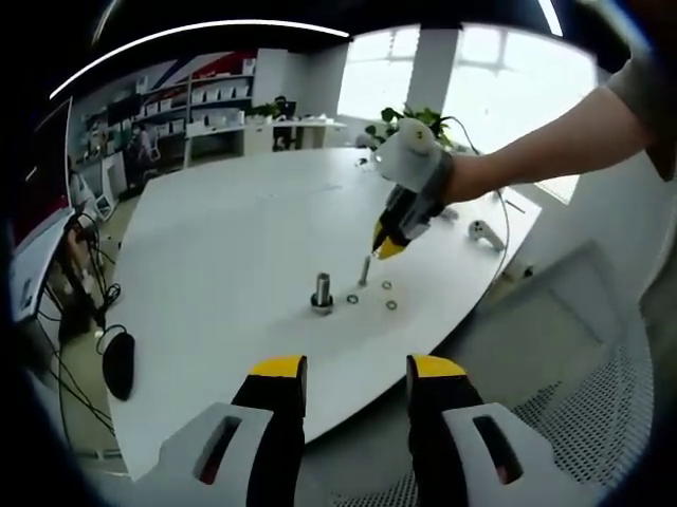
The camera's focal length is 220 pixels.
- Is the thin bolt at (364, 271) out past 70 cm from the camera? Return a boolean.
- false
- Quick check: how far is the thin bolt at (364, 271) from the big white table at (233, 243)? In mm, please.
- 292 mm
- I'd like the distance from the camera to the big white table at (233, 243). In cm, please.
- 44.2 cm
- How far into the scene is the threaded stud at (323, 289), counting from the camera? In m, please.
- 0.320 m
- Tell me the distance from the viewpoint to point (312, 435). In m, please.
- 0.197 m
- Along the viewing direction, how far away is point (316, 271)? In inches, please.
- 16.3 in
